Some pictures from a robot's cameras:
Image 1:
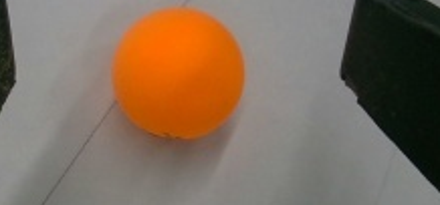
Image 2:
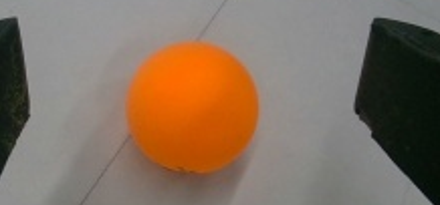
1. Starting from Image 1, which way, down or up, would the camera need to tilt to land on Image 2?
up
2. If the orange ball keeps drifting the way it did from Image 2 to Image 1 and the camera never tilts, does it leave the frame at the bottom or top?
top
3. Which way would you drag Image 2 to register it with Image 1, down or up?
up
